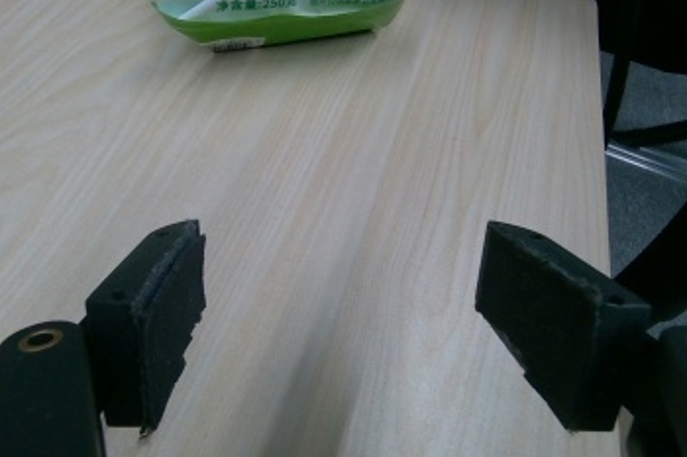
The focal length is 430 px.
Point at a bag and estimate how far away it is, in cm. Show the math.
Position in the image: (281, 12)
Opposite edges: (163, 18), (391, 18)
Apparent span = 391 - 163 = 228 px
True span: about 11.6 cm
Depth = focal length * true span / apparent span = 430 * 11.6 / 228 = 21.9 cm
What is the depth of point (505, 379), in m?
0.151
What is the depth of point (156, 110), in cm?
19.5
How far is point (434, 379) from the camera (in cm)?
14.8
